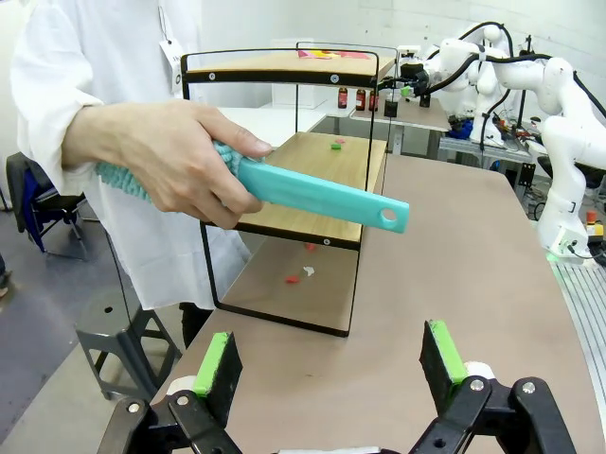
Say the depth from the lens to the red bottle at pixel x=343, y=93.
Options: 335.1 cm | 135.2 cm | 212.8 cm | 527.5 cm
212.8 cm
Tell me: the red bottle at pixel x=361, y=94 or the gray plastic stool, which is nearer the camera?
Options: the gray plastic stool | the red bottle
the gray plastic stool
